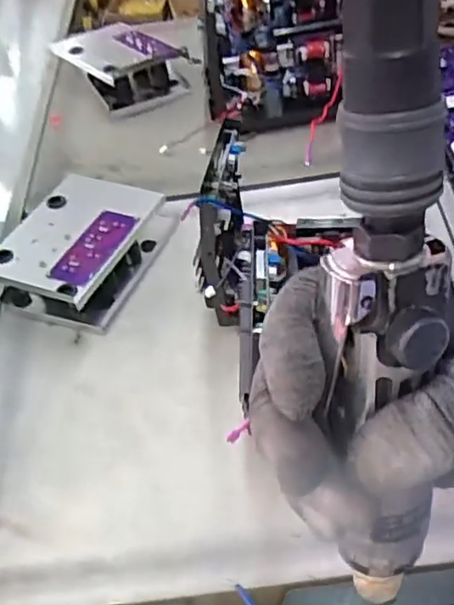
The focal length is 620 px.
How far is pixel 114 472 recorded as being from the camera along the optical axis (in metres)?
0.644

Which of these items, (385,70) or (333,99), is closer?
(385,70)

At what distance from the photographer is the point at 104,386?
74.9cm

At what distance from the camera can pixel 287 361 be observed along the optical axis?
7.56 inches

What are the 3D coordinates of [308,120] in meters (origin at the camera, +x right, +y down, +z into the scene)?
(0.135, -0.278, 1.045)

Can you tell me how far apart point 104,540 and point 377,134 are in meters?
0.523

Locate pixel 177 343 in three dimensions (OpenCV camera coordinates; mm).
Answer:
(-59, 56, 773)

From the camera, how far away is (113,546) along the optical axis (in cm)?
57.5

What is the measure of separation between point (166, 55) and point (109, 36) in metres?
0.128

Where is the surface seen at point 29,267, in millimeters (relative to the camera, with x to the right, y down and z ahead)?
(-235, -33, 794)

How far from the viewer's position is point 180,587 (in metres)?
0.542

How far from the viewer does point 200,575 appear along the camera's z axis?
544 mm

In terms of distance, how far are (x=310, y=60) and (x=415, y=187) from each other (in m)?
0.895

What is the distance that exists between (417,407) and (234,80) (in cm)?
92.2

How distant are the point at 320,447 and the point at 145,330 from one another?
613 millimetres

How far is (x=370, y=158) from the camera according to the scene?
0.548 ft

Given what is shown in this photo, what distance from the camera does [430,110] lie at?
160 millimetres

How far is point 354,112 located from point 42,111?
3.564 ft

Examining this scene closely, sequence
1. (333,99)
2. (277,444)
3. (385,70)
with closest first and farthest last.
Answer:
(385,70)
(277,444)
(333,99)

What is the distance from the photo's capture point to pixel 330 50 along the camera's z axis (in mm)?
995

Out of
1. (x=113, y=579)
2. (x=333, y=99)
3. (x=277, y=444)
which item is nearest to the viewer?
(x=277, y=444)

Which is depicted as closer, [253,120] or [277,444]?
[277,444]
